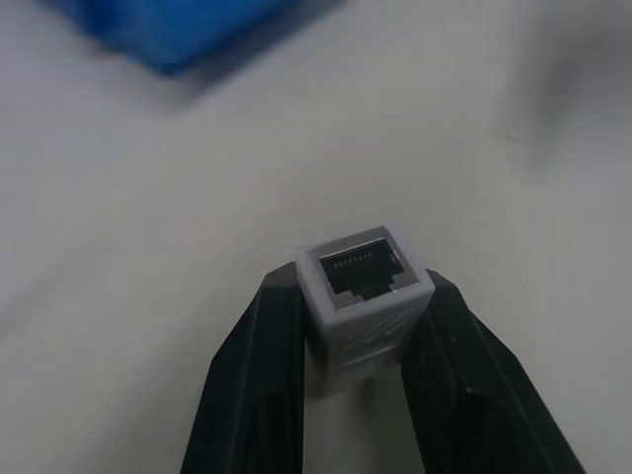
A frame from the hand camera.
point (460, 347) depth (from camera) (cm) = 6.5
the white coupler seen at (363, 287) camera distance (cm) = 7.1
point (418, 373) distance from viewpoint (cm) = 7.6
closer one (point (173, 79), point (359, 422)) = point (359, 422)
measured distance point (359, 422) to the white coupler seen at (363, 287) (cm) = 3.7
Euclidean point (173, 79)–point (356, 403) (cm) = 14.4
